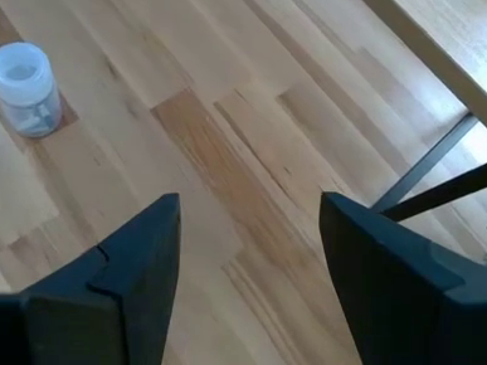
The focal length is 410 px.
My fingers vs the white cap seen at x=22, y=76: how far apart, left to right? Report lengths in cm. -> left 11.9 centimetres
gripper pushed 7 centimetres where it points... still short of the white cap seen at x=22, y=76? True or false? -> true
